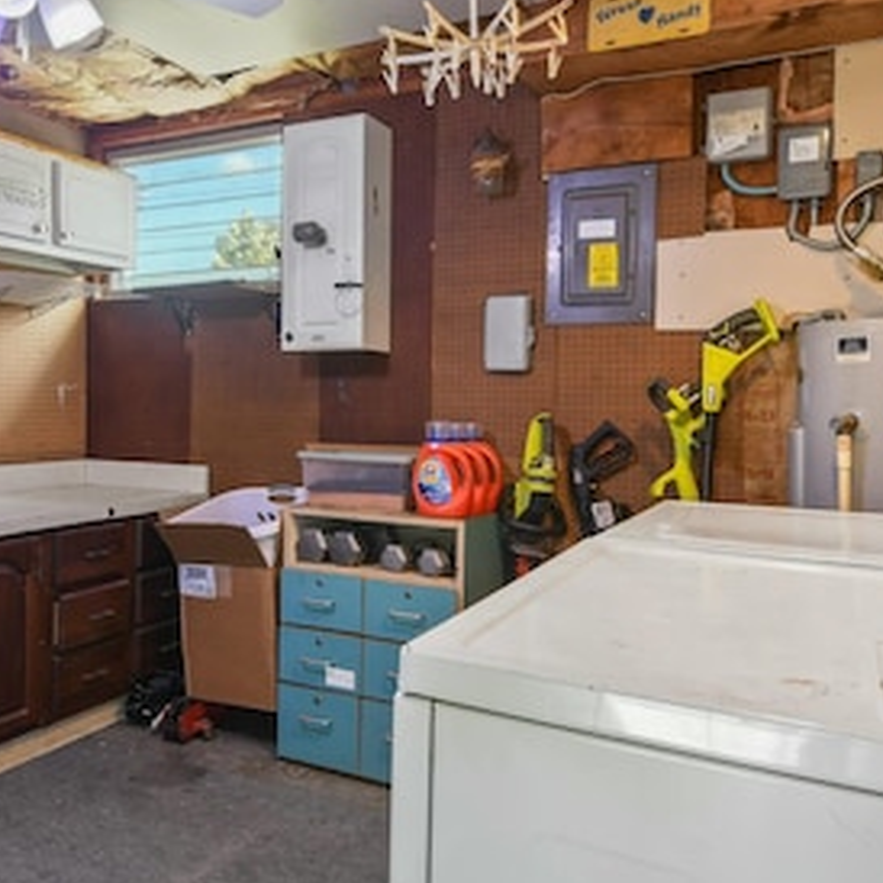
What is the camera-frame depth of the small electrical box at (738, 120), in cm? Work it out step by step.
Edge pixels: (737, 89), (737, 163)
Actual span parallel to the image plane ≈ 23.5 cm
Span in the image = 163 − 89 = 74 px
Focal length ≈ 930 px
Distance = focal length × actual span ÷ span in the image = 930 × 23.5 ÷ 74 = 295.3 cm
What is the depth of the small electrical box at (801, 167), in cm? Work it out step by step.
Edge pixels: (804, 124), (804, 202)
Actual span parallel to the image plane ≈ 24.2 cm
Span in the image = 202 − 124 = 78 px
Distance = focal length × actual span ÷ span in the image = 930 × 24.2 ÷ 78 = 288.5 cm
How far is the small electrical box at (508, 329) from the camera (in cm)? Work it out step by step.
Edge pixels: (508, 294), (508, 374)
Actual span parallel to the image plane ≈ 29.1 cm
Span in the image = 374 − 294 = 80 px
Distance = focal length × actual span ÷ span in the image = 930 × 29.1 ÷ 80 = 338.3 cm
